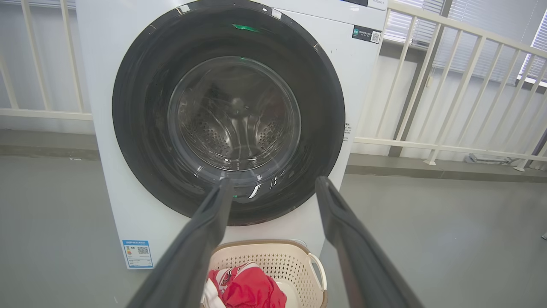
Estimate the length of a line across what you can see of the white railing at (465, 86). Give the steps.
Physical size ≈ 94.7 cm
Opposite edges: (450, 151), (480, 29)
Size in the image = √((480 − 450)² + (151 − 29)²) = 126 px
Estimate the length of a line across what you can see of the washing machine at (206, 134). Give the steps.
Physical size ≈ 60.9 cm
Opposite edges: (96, 134), (353, 134)
Size in the image = 353 − 96 = 257 px
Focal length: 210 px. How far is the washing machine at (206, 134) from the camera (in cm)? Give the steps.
Depth = focal length × physical size / size in the image = 210 × 60.9 / 257 = 49.8 cm
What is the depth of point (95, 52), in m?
0.39
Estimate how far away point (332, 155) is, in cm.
50.2
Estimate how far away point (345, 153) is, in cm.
56.2
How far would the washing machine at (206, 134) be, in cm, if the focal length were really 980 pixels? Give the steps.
Depth = focal length × physical size / size in the image = 980 × 60.9 / 257 = 232.2 cm
